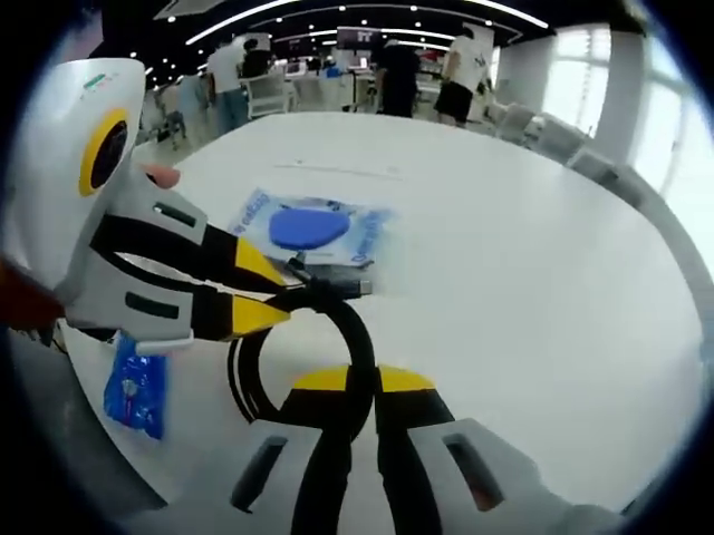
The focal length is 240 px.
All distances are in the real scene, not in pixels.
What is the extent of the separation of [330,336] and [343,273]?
75 millimetres

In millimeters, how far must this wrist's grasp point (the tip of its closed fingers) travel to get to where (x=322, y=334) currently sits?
92

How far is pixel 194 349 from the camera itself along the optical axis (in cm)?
18.4

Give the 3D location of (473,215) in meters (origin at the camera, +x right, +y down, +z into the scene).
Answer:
(0.178, -0.076, 0.342)

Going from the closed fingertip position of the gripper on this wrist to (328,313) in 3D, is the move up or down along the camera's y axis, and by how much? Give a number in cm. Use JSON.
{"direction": "up", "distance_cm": 2.4}

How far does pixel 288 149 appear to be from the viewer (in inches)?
21.03

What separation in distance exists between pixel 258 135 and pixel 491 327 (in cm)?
82.9

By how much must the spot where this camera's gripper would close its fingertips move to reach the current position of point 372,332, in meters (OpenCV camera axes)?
(-0.002, 0.008, 0.082)

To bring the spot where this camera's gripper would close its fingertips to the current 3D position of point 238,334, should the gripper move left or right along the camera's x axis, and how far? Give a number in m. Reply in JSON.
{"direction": "left", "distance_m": 0.072}

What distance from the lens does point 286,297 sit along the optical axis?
145mm

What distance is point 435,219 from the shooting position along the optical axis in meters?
0.33

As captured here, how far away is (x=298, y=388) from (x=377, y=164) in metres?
0.46

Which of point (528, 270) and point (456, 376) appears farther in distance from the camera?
point (528, 270)

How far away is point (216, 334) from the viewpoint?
0.09 m

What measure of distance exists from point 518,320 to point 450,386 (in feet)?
0.37

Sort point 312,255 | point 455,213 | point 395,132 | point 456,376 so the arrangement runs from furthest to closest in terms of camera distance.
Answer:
1. point 395,132
2. point 455,213
3. point 312,255
4. point 456,376

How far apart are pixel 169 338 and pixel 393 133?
28.82 inches

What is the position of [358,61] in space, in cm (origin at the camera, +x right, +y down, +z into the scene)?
(-4.0, -263.7, 226.1)

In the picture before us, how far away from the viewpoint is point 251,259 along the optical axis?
128mm

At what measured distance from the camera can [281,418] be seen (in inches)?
2.43

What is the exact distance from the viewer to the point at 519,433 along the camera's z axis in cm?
13.2

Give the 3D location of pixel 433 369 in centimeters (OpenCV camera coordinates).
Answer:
(6.2, 9.2, 18.4)

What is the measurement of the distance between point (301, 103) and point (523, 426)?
10.851ft

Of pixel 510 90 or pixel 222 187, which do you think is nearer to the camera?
pixel 222 187

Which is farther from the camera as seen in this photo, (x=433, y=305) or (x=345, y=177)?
(x=345, y=177)

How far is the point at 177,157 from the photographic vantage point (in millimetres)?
2831

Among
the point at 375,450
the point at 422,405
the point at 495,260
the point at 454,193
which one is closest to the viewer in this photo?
the point at 422,405
